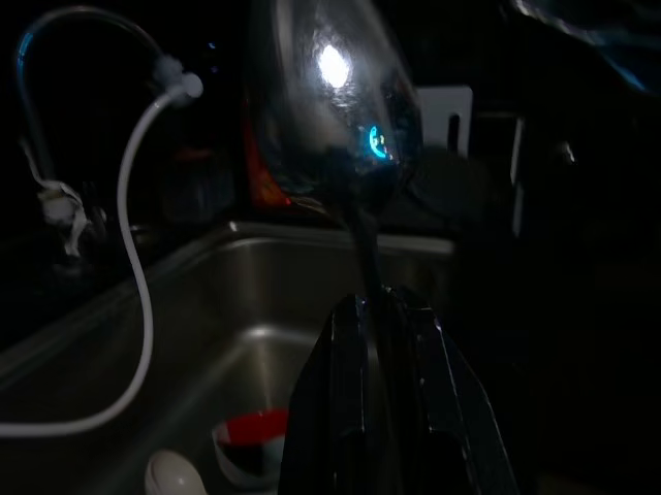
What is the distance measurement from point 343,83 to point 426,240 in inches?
20.45

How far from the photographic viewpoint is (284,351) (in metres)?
0.684

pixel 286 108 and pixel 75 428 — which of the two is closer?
pixel 286 108

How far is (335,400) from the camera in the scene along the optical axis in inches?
2.73

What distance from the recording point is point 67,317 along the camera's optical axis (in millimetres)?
450

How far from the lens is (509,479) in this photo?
2.41 inches

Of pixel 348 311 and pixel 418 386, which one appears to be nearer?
pixel 418 386

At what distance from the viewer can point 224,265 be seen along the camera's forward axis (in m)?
0.652

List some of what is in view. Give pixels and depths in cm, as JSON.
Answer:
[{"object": "shiny spoon bowl", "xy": [331, 103], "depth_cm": 10.8}]

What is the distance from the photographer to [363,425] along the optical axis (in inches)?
2.56

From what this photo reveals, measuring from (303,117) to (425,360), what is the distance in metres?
0.068

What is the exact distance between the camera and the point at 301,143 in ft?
0.359

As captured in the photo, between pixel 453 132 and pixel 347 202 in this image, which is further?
pixel 453 132

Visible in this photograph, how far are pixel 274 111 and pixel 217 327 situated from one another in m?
0.588

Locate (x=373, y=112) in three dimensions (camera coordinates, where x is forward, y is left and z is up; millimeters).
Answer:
(111, -12, 36)

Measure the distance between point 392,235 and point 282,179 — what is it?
1.726 ft

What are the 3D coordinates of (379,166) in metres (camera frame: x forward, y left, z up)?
(0.111, -0.013, 0.021)

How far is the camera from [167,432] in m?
0.530
